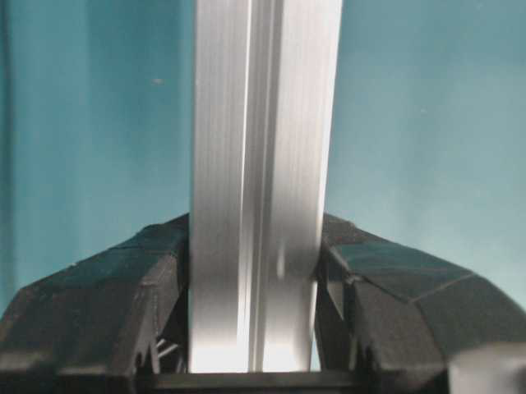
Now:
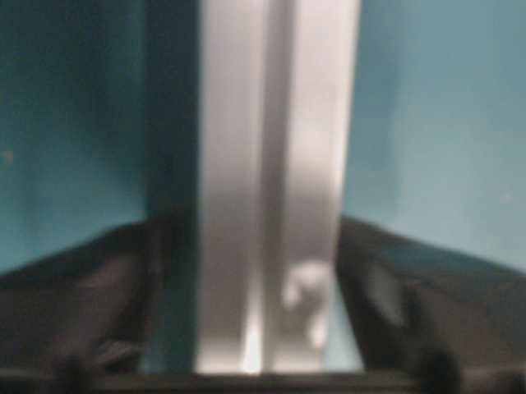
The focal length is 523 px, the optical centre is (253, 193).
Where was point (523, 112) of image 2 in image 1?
[432, 77]
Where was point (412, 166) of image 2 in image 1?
[374, 105]
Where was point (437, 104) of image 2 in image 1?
[387, 72]
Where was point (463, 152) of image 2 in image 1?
[401, 98]
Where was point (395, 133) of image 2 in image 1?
[365, 86]
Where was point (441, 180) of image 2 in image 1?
[389, 113]
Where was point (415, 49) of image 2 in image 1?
[376, 43]
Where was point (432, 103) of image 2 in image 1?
[385, 71]
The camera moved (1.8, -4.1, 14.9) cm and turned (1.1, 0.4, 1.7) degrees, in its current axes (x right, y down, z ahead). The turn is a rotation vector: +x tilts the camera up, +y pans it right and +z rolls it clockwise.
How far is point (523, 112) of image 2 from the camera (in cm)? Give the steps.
Match in image 1: (432, 77)
Lens distortion: small
Corrected for the turn = (432, 77) rotated by (-1.1, -0.4, -1.7) degrees = (424, 83)
Shift in x = 424 - 523 = -99 px
Pixels from centre = 424 - 253 = 171 px
Depth = (focal length · move right - pixels from centre · move ahead) / shift = (523 · 1.8 - 171 · 14.9) / (-99) = (941.4 - 2547.9) / (-99) = -1606.5 / (-99) = 16.2 cm
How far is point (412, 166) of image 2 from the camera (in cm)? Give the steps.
Match in image 1: (374, 105)
Lens distortion: small
Corrected for the turn = (374, 105) rotated by (-1.1, -0.4, -1.7) degrees = (367, 112)
Shift in y = 112 - 166 = -54 px
Pixels from centre = 112 - 193 = -81 px
Depth = (focal length · move down - pixels from centre · move ahead) / shift = (523 · (-4.1) - (-81) · 14.9) / (-54) = (-2144.3 - (-1206.9)) / (-54) = -937.4 / (-54) = 17.4 cm
